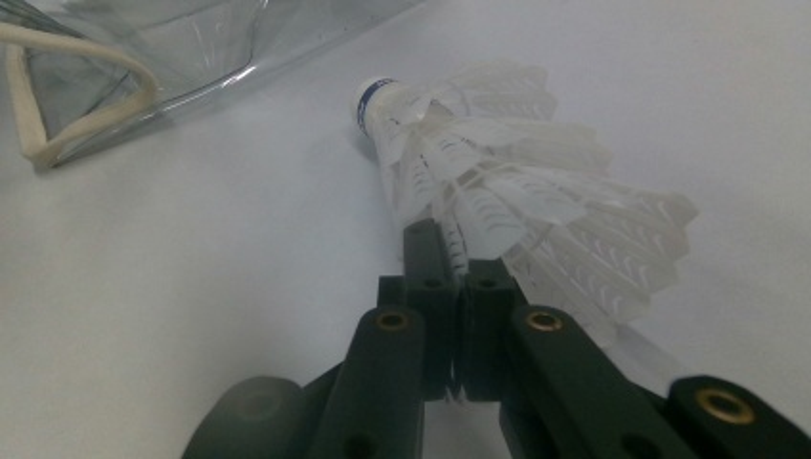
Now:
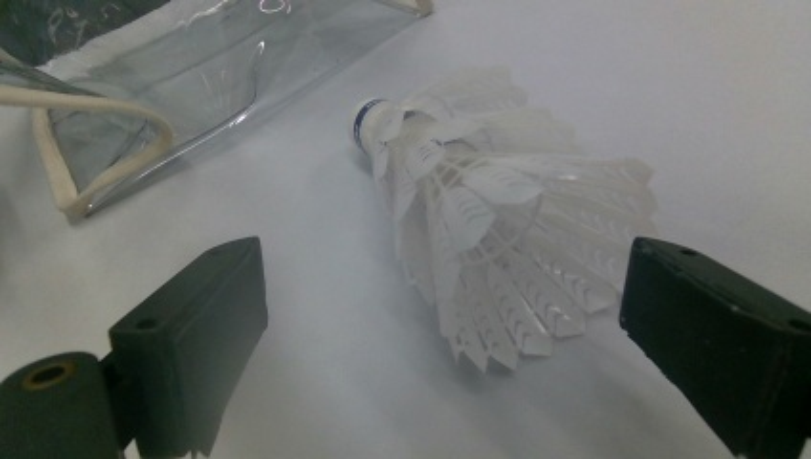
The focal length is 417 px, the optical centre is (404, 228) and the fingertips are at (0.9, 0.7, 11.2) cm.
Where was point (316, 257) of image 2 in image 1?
[302, 243]
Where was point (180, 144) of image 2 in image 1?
[165, 100]
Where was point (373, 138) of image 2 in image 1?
[382, 122]
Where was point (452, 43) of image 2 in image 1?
[471, 25]
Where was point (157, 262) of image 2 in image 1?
[126, 229]
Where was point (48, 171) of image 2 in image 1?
[16, 111]
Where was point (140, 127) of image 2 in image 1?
[123, 75]
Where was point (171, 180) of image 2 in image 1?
[151, 138]
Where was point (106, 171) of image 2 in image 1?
[81, 119]
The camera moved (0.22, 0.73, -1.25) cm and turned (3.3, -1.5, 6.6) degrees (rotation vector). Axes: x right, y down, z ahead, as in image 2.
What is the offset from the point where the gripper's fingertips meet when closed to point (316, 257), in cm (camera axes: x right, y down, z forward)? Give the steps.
In image 1: (302, 243)
Lens distortion: small
Corrected for the turn = (302, 243) rotated by (-3.3, 1.5, -6.6) degrees = (317, 278)
Disparity in y = 278 − 257 = 21 px
Pixels from centre = 278 − 228 = 50 px
Depth = (focal length × move down − pixels from centre × move ahead) ÷ disparity = (417 × 0.73 − 50 × (-1.25)) ÷ 21 = (304.41 − (-62.5)) ÷ 21 = 366.91 ÷ 21 = 17.5 cm
Right of the camera = (x − centre x) × depth ÷ focal length = (316 − 404) × 17.5 ÷ 417 = -3.7 cm
Down from the camera = (y − centre y) × depth ÷ focal length = (257 − 228) × 17.5 ÷ 417 = 1.2 cm
From the fingertips = (right, down, depth) − fingertips = (-3.7, 1.2, 17.5) − (0.9, 0.7, 11.2) = (-4.6, 0.5, 6.3) cm
Between the fingers? no
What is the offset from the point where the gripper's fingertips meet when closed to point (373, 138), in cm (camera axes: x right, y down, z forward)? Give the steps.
In image 1: (382, 122)
Lens distortion: small, but there's too little parallax to triangulate reliably
Estimated depth ≈ 16.3 cm
Right of the camera = (x − centre x) × depth ÷ focal length = (373 − 404) × 16.3 ÷ 417 = -1.2 cm
Down from the camera = (y − centre y) × depth ÷ focal length = (138 − 228) × 16.3 ÷ 417 = -3.5 cm
From the fingertips = (right, down, depth) − fingertips = (-1.2, -3.5, 16.3) − (0.9, 0.7, 11.2) = (-2.1, -4.2, 5.1) cm
Between the fingers? no
